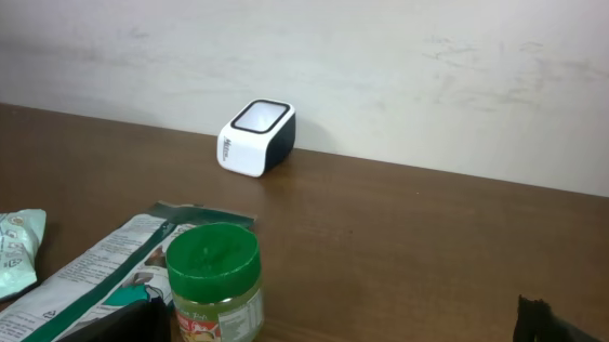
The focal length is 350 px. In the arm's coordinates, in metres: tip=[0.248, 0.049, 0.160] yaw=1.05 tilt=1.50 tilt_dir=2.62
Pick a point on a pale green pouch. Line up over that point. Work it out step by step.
Pale green pouch: pixel (16, 227)
Going straight down, the gripper lands: below the image
Error right in the image ≈ -0.283 m
Error up in the image ≈ 0.193 m
Image right, in the arm's axes = (cos(yaw), sin(yaw)) = (cos(1.05), sin(1.05)) = (0.498, 0.867)
Image up, in the arm's axes = (-sin(yaw), cos(yaw)) = (-0.867, 0.498)
Move = error right × image right + error up × image up = -0.283 × (0.498, 0.867) + 0.193 × (-0.867, 0.498) = (-0.308, -0.149) m
Goal = tip + move = (0.248, 0.049) + (-0.308, -0.149) = (-0.060, -0.100) m
Length of the move = √((-0.308)² + (-0.149)²) = 0.342 m
Lined up to begin with (within 0.02 m)? 0.342 ≥ 0.02, so no
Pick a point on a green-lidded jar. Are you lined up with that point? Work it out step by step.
Green-lidded jar: pixel (213, 255)
Going straight down, the gripper lands: below the image
Error right in the image ≈ -0.082 m
Error up in the image ≈ 0.131 m
Image right, in the arm's axes = (cos(yaw), sin(yaw)) = (cos(1.05), sin(1.05)) = (0.498, 0.867)
Image up, in the arm's axes = (-sin(yaw), cos(yaw)) = (-0.867, 0.498)
Move = error right × image right + error up × image up = -0.082 × (0.498, 0.867) + 0.131 × (-0.867, 0.498) = (-0.154, -0.006) m
Goal = tip + move = (0.248, 0.049) + (-0.154, -0.006) = (0.094, 0.043) m
Length of the move = √((-0.154)² + (-0.006)²) = 0.154 m
Lined up (within 0.02 m)? 0.154 ≥ 0.02, so no
